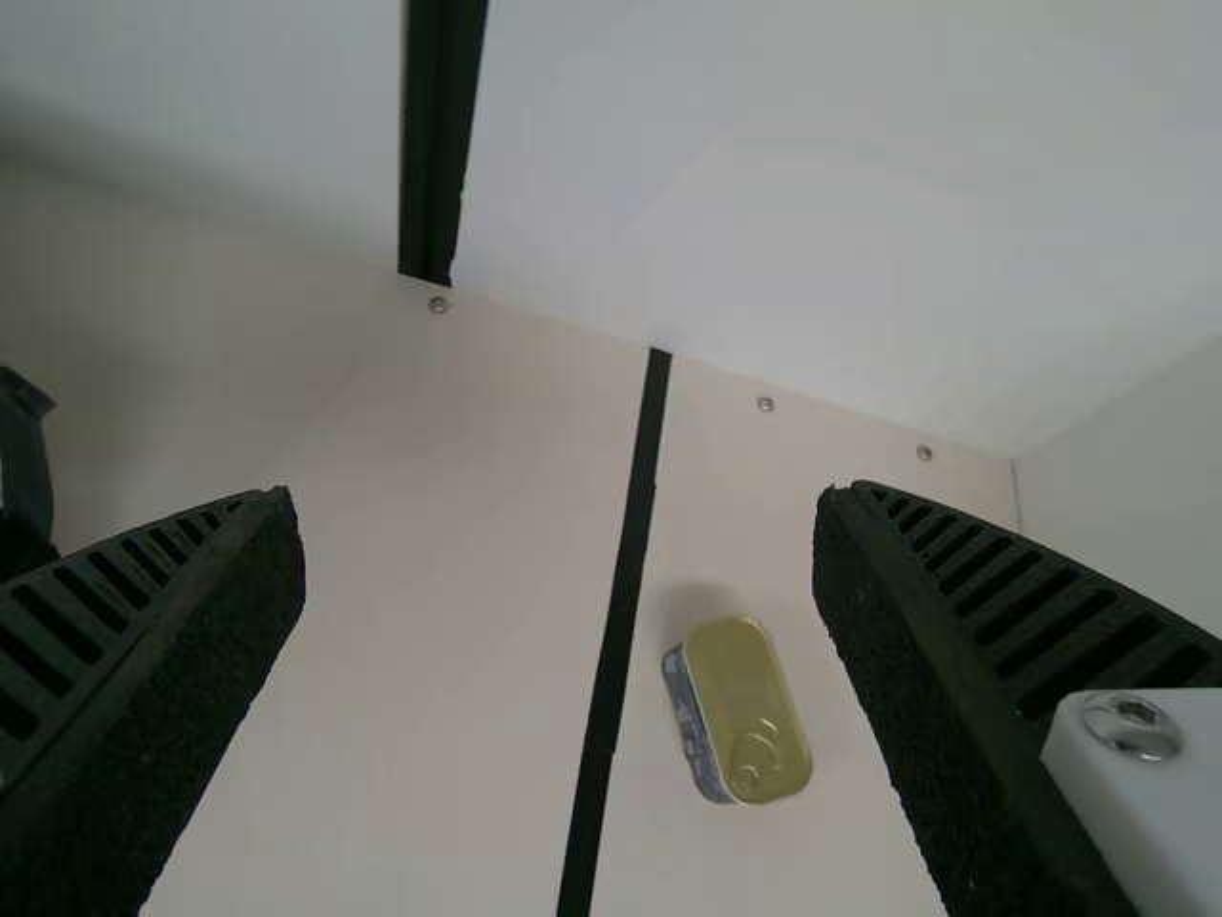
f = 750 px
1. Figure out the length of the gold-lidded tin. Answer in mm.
100
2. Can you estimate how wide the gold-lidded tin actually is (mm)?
66
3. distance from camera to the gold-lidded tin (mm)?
419
